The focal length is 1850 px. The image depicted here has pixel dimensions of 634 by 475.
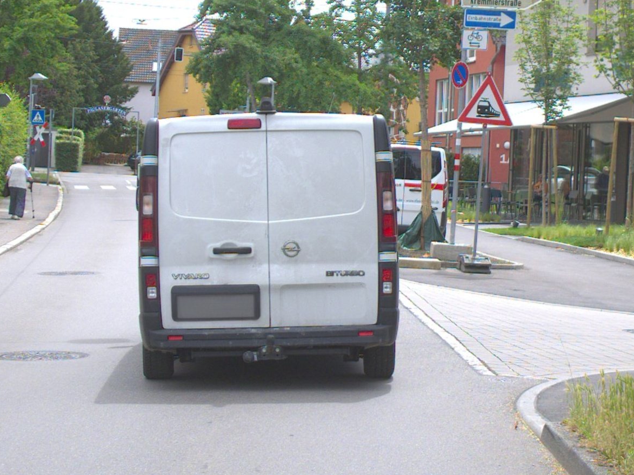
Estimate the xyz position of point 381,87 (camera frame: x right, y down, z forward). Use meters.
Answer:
(2.66, -6.18, 76.54)

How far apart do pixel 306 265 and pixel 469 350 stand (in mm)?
4026

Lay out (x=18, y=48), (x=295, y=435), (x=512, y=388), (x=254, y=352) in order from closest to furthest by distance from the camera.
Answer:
(x=295, y=435)
(x=254, y=352)
(x=512, y=388)
(x=18, y=48)

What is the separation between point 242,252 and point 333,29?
64.3m

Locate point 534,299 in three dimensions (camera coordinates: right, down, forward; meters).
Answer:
(2.81, 0.79, 23.90)

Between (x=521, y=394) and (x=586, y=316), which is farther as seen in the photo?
(x=586, y=316)

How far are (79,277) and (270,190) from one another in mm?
13470

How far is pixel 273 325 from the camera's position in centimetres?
1252

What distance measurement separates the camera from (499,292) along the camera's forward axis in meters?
24.6

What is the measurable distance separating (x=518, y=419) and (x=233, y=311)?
6.96 feet

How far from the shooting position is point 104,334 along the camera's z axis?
58.2 ft

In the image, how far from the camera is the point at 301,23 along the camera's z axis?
77391mm

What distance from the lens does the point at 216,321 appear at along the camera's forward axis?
12.6 meters

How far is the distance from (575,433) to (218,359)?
3.07 metres

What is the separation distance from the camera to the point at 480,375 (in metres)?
14.3

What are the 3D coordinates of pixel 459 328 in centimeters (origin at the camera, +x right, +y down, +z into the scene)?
(142, 90, 1847)

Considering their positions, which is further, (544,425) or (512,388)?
(512,388)

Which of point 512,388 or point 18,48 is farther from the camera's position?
point 18,48

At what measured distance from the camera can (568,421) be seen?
37.3ft

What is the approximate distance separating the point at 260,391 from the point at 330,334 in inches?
38.1

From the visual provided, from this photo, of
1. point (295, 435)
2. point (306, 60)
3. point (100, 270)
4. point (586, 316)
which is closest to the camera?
point (295, 435)

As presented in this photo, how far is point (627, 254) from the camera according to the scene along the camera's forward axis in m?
32.4

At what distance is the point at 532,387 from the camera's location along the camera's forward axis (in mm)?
13639
